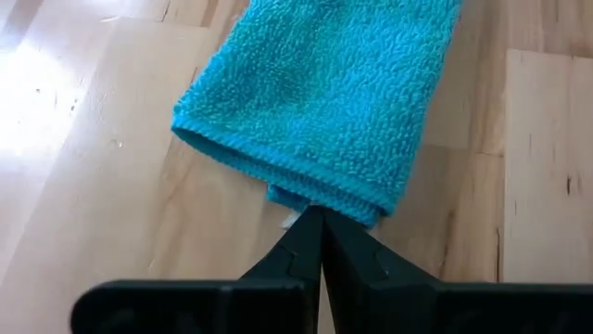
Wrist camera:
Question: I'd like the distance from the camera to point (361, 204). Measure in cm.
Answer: 10.2 centimeters

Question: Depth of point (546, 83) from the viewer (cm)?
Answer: 11.7 centimeters

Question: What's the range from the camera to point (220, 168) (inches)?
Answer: 4.5 inches

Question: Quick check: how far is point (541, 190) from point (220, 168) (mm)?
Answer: 117 millimeters

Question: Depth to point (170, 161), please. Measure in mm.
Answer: 116 millimeters

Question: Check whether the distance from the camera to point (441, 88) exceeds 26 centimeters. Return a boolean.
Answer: False

